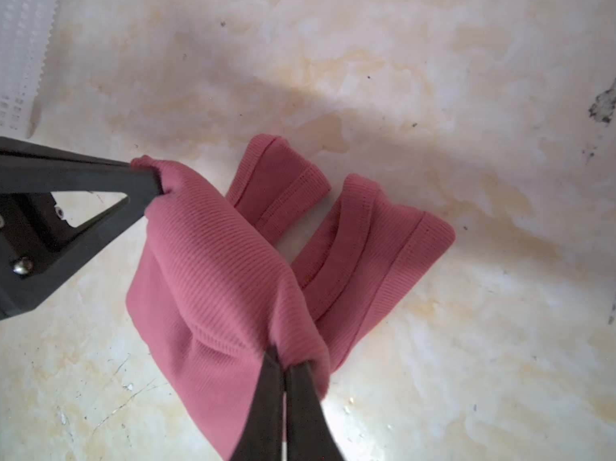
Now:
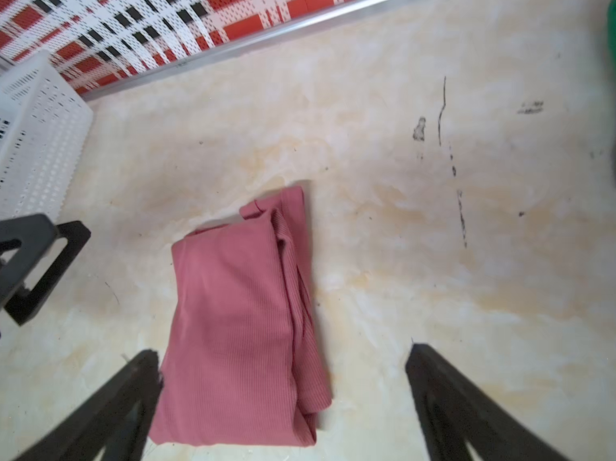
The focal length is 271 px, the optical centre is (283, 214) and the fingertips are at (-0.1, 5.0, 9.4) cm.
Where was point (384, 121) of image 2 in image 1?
[545, 64]
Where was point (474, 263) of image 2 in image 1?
[614, 350]
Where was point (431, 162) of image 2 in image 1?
[606, 169]
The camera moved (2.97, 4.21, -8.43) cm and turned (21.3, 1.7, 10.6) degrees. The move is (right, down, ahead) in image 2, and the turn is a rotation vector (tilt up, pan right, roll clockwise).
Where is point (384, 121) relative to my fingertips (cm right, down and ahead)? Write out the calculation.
Match in image 1: (545, 64)
Lens distortion: small
With the camera's turn undone = (545, 64) rotated by (-21.3, -1.7, -10.6) degrees = (477, 143)
Disparity in x = 477 − 384 = 93 px
Pixels from centre = 477 − 283 = 194 px
Depth = (focal length × move right − pixels from centre × move ahead) ÷ disparity = (271 × 2.97 − 194 × (-8.43)) ÷ 93 = (804.87 − (-1635.42)) ÷ 93 = 2440.29 ÷ 93 = 26.2 cm
Right of the camera ≈ 9.7 cm
Down from the camera ≈ -8.5 cm
Offset = (right, down, depth) − fingertips = (9.7, -8.5, 26.2) − (-0.1, 5.0, 9.4) = (9.8, -13.5, 16.8) cm
Between the fingers? no
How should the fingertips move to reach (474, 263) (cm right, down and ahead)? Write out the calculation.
Match in image 1: (614, 350)
Lens distortion: small
With the camera's turn undone = (614, 350) rotated by (-21.3, -1.7, -10.6) degrees = (708, 414)
Disparity in x = 708 − 474 = 234 px
Pixels from centre = 708 − 283 = 425 px
Depth = (focal length × move right − pixels from centre × move ahead) ÷ disparity = (271 × 2.97 − 425 × (-8.43)) ÷ 234 = (804.87 − (-3582.75)) ÷ 234 = 4387.62 ÷ 234 = 18.8 cm
Right of the camera ≈ 13.3 cm
Down from the camera ≈ 3.1 cm
Offset = (right, down, depth) − fingertips = (13.3, 3.1, 18.8) − (-0.1, 5.0, 9.4) = (13.4, -1.9, 9.4) cm
Between the fingers? no
